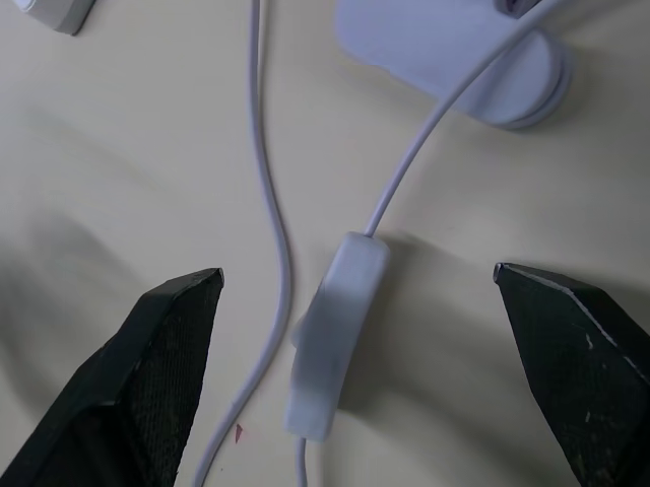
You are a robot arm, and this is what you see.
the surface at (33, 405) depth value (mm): 228
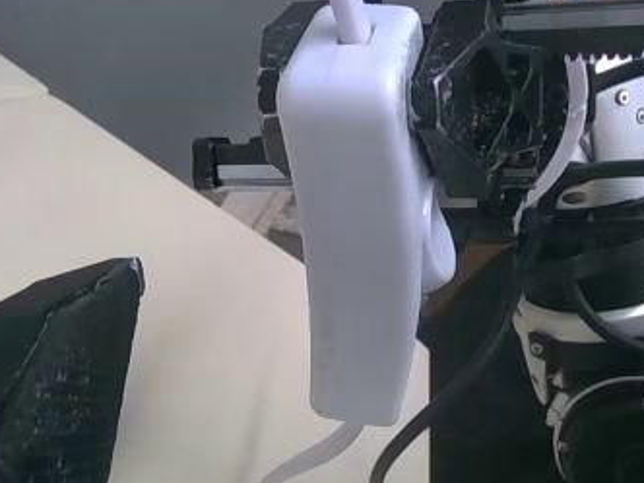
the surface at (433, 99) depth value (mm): 90
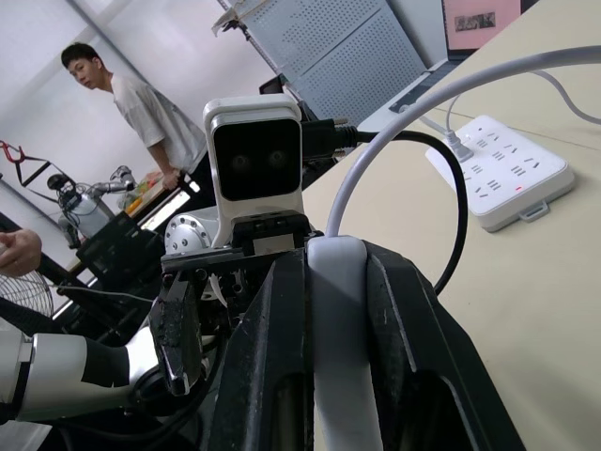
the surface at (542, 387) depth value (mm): 232
